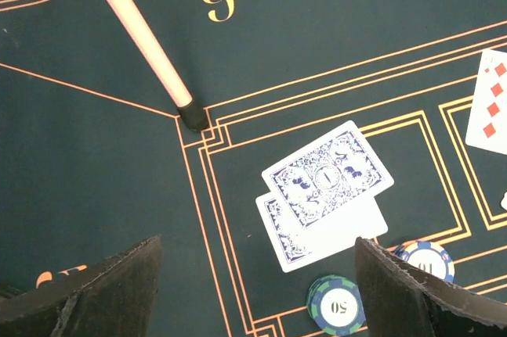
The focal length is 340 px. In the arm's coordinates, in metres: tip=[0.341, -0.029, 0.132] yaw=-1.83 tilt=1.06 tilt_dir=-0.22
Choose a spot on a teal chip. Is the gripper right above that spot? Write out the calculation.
Teal chip: pixel (337, 306)
Where the gripper would land: (273, 254)
Error right in the picture ≈ 0.046 m
Error up in the picture ≈ -0.036 m
Picture right, in the arm's axes = (cos(yaw), sin(yaw)) = (cos(-1.83), sin(-1.83)) = (-0.256, -0.967)
Picture up, in the arm's axes = (-sin(yaw), cos(yaw)) = (0.967, -0.256)
Move = error right × picture right + error up × picture up = 0.046 × (-0.256, -0.967) + (-0.036) × (0.967, -0.256) = (-0.047, -0.035) m
Goal = tip + move = (0.341, -0.029) + (-0.047, -0.035) = (0.294, -0.064) m
Length of the move = √((-0.047)² + (-0.035)²) = 0.059 m
Lined up (within 0.02 m)? 0.059 ≥ 0.02, so no
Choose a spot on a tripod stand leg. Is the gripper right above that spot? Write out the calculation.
Tripod stand leg: pixel (153, 59)
Where the gripper would land: (273, 254)
Error right in the picture ≈ -0.078 m
Error up in the picture ≈ 0.128 m
Picture right, in the arm's axes = (cos(yaw), sin(yaw)) = (cos(-1.83), sin(-1.83)) = (-0.256, -0.967)
Picture up, in the arm's axes = (-sin(yaw), cos(yaw)) = (0.967, -0.256)
Move = error right × picture right + error up × picture up = -0.078 × (-0.256, -0.967) + 0.128 × (0.967, -0.256) = (0.144, 0.043) m
Goal = tip + move = (0.341, -0.029) + (0.144, 0.043) = (0.485, 0.014) m
Length of the move = √(0.144² + 0.043²) = 0.150 m
Lined up (within 0.02 m)? 0.150 ≥ 0.02, so no
